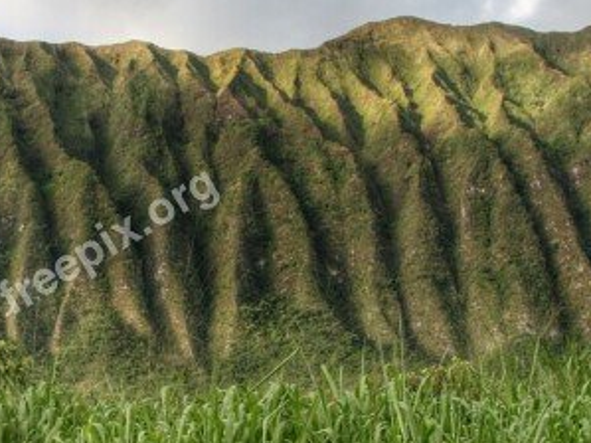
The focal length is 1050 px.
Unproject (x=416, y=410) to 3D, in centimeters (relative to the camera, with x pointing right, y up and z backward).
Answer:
(58, -91, -513)

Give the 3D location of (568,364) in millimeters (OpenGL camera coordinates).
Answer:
(1534, -825, -6179)

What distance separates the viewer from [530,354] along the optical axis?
644 centimetres

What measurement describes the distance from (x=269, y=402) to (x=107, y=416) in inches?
41.9

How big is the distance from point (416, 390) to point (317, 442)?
1.06 metres

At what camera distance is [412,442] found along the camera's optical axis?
15.0ft

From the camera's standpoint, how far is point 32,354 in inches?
298

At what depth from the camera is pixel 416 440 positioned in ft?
14.3

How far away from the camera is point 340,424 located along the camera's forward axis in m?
4.89

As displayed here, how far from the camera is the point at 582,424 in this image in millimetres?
5176

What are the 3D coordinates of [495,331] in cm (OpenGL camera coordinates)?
(115, -65, -630)

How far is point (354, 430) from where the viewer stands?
4.87 m

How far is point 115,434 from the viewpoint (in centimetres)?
478

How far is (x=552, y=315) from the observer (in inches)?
235

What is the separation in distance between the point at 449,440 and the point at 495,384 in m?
1.38

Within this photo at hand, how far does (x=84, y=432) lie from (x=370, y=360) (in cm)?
176
